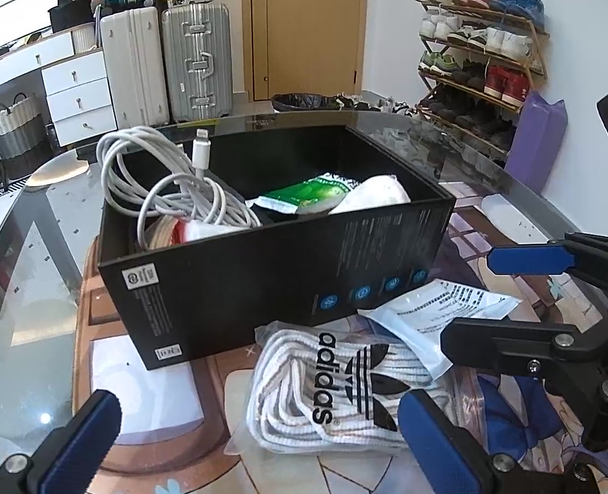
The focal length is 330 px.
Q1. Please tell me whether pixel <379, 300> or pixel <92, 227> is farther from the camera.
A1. Pixel <92, 227>.

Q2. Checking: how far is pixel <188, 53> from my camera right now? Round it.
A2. 139 centimeters.

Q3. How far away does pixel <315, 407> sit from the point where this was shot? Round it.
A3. 12 centimeters.

